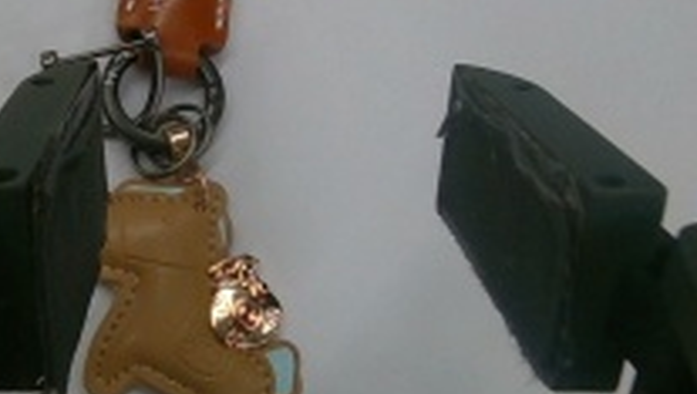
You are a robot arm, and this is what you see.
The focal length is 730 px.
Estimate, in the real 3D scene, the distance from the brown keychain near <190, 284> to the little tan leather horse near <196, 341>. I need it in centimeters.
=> 1.1 cm
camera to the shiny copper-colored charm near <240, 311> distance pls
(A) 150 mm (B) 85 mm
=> A
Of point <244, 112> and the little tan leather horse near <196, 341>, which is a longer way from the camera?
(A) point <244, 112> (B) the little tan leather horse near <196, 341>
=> A
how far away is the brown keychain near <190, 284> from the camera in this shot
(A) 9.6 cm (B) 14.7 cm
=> B
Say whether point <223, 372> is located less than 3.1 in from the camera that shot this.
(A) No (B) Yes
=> A
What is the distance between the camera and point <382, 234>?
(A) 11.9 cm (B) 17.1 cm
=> B
